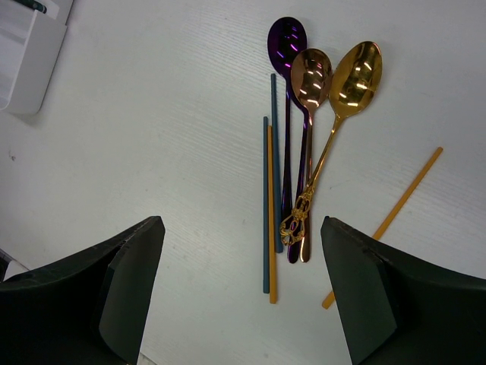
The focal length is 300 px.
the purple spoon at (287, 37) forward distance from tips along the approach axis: 20.7 cm
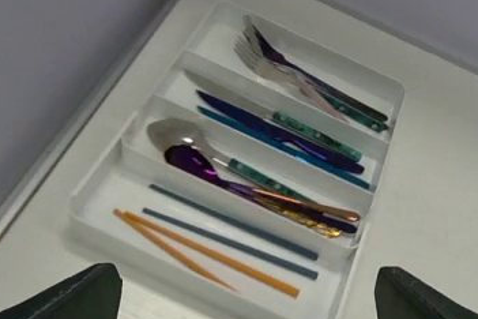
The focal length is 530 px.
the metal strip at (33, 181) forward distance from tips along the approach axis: 27.4 cm
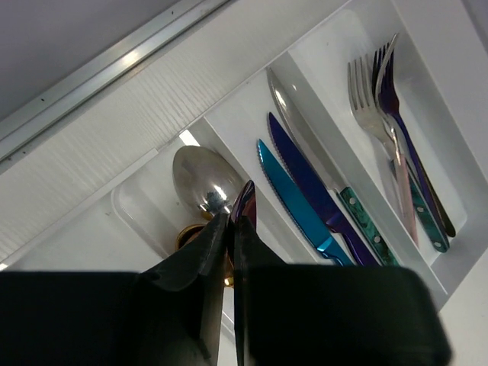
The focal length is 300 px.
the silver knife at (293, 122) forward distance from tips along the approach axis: 11.3 cm
